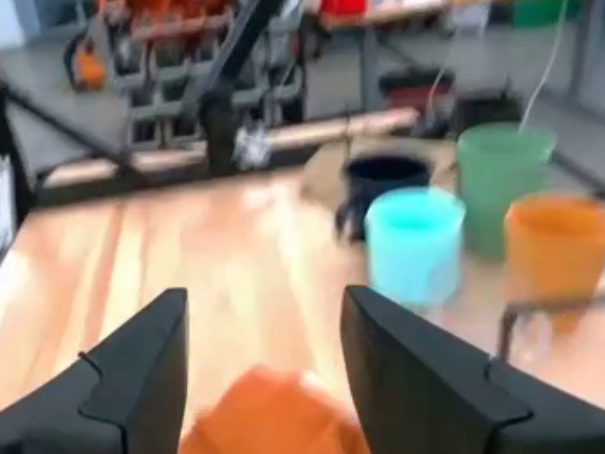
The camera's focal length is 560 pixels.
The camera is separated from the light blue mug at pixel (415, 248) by 0.52 m.
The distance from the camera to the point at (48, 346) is 0.62 m.
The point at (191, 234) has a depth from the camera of 0.81 m.
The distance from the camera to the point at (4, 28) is 4.73 m.
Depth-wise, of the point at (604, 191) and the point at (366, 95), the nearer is the point at (604, 191).
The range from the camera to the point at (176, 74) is 2.35 m.
